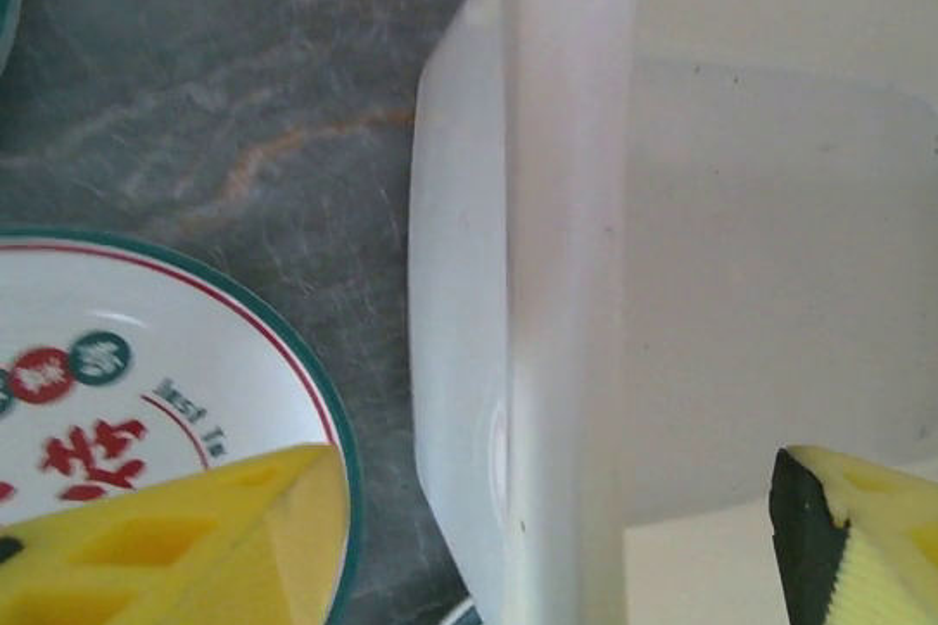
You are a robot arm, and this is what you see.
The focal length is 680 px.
Would the left arm have the shorter reach to the white translucent rectangular plastic bin at (842, 249), if arms stood at the photo's left and right edges?
A. yes
B. no
Answer:
B. no
If this picture were projected onto a translucent screen, which side would the teal-rimmed plate at (147, 370) be on for someone watching from behind it: left or right?
A. right
B. left
Answer:
A. right
